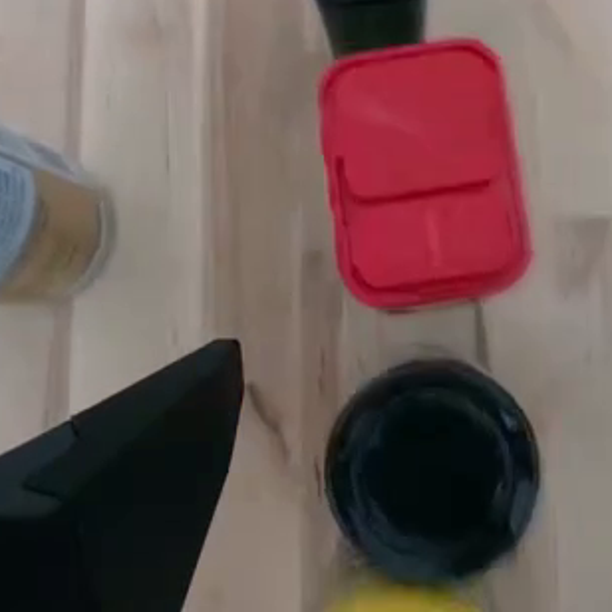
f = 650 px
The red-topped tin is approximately 2 inches in width.
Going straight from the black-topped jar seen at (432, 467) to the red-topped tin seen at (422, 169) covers 3 inches.
